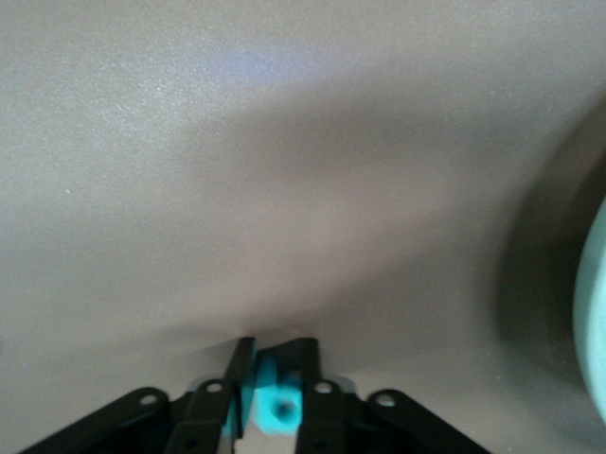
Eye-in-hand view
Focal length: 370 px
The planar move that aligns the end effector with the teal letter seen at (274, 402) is 2 mm left and 7 mm down.
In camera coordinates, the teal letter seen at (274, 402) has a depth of 144 mm.
